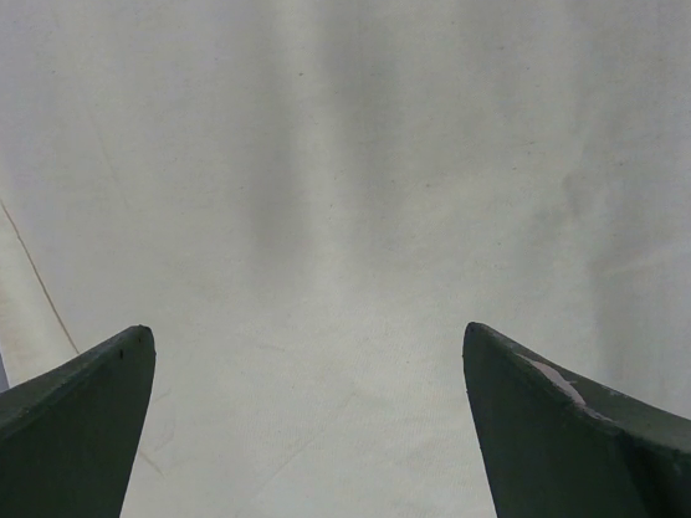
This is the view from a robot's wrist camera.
Query: how far away is the surface at (593,55) from the surface at (668,477)
Tell me briefly.
Result: Roughly 16.0 centimetres.
Query: how far away is the surface at (322,157) from the surface at (252,173)
Tell me briefly.
Result: Roughly 3.0 centimetres.
Query: how far away is the surface at (435,286) from the surface at (18,276)
Tell me briefly.
Result: Roughly 20.4 centimetres.
